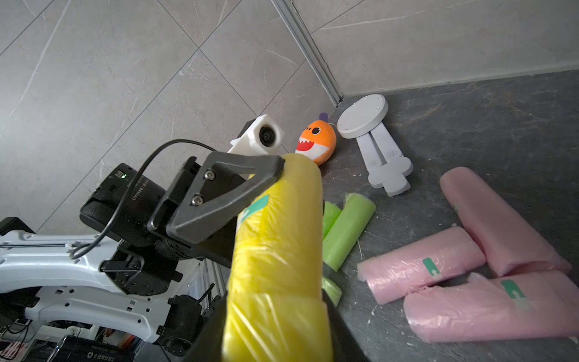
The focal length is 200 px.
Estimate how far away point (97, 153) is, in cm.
55.1
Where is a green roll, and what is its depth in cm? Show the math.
Pixel: (340, 239)
Edge pixels: (326, 264), (363, 196)
Apparent size = sqrt((363 - 326)^2 + (264 - 196)^2) = 77 px
Physical size: about 13.1 cm
Distance from the camera = focal length * physical size / apparent size = 200 * 13.1 / 77 = 34.0 cm
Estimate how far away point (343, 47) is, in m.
0.623
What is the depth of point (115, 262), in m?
0.213
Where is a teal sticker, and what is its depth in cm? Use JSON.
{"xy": [431, 267], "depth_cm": 24.6}
